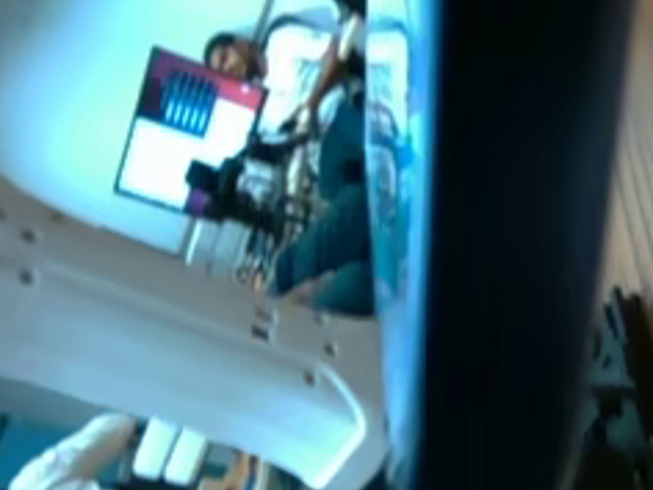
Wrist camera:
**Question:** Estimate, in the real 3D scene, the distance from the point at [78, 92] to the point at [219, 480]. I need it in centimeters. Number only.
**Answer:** 249.0

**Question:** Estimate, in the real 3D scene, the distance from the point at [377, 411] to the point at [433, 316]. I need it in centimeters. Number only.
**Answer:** 31.4

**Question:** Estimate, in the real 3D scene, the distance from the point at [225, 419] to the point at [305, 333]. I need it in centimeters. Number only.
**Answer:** 4.7

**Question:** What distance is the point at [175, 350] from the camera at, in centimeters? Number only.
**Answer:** 35.9

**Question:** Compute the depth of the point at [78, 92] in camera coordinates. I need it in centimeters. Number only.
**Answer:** 419.4

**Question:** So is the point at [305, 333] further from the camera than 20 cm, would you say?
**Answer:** Yes

